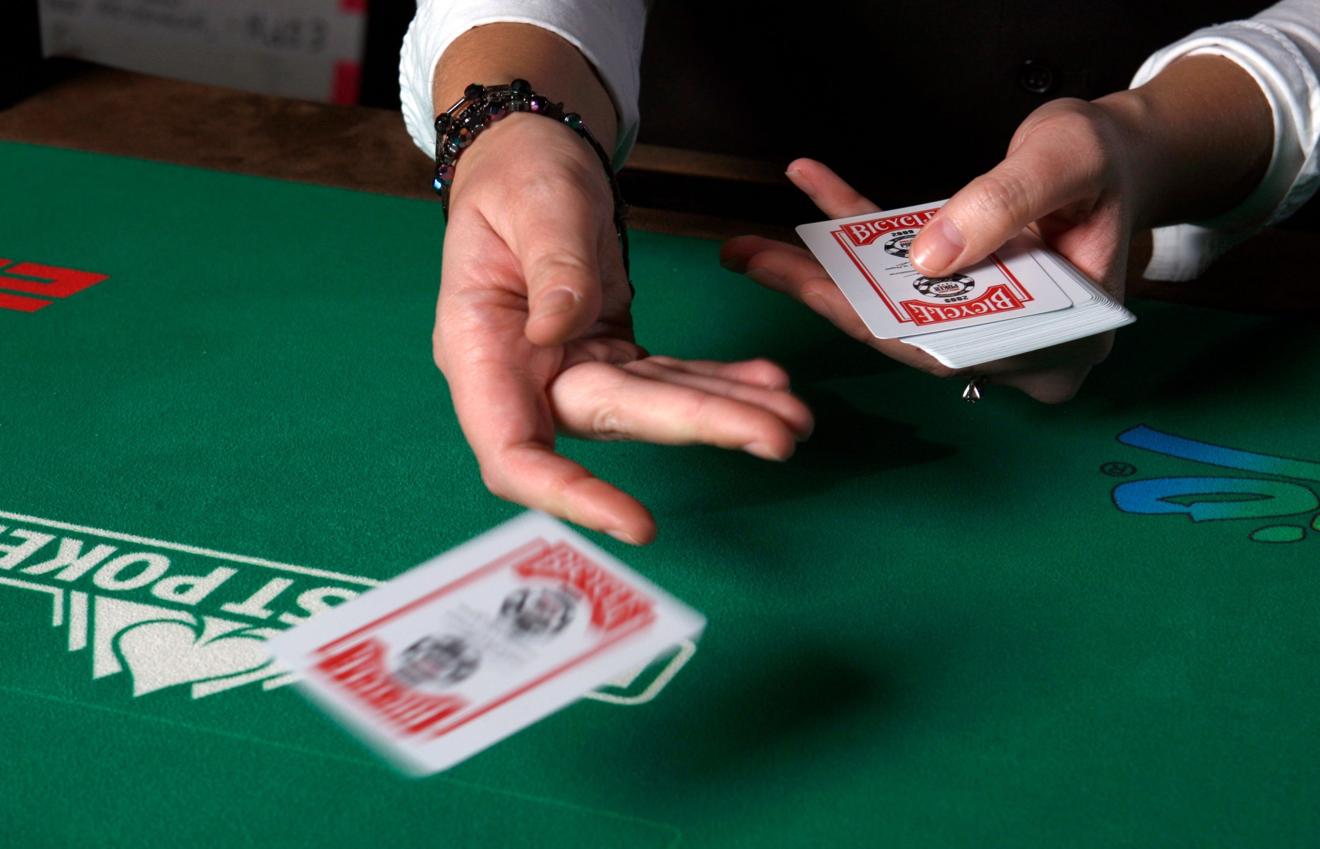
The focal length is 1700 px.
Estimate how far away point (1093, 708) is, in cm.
47.1
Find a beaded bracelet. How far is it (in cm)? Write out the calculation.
Position in the image: (498, 109)
Edges: (445, 111), (627, 206)
Apparent size = √((627 − 445)² + (206 − 111)²) = 205 px
Physical size ≈ 7.0 cm
Depth = focal length × physical size ÷ apparent size = 1700 × 7.0 ÷ 205 = 58.0 cm
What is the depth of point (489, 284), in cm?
53.1
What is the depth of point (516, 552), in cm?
48.0
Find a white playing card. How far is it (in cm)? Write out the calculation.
Position in the image: (482, 643)
Edges: (304, 691), (664, 592)
Apparent size = √((664 − 304)² + (691 − 592)²) = 373 px
Physical size ≈ 10.0 cm
Depth = focal length × physical size ÷ apparent size = 1700 × 10.0 ÷ 373 = 45.6 cm
